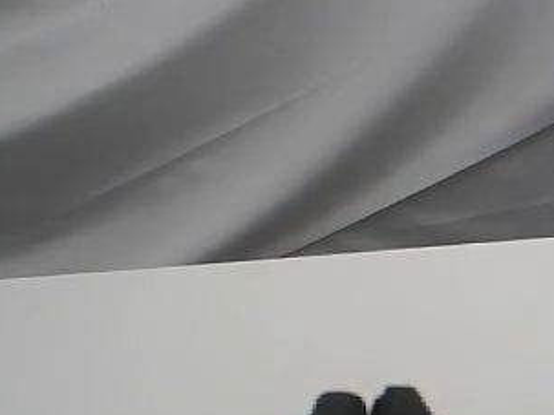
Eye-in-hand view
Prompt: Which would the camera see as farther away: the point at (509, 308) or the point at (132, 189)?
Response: The point at (132, 189).

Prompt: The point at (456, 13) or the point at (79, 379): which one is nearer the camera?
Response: That's the point at (79, 379).

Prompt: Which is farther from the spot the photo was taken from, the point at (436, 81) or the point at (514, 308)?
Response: I think the point at (436, 81).

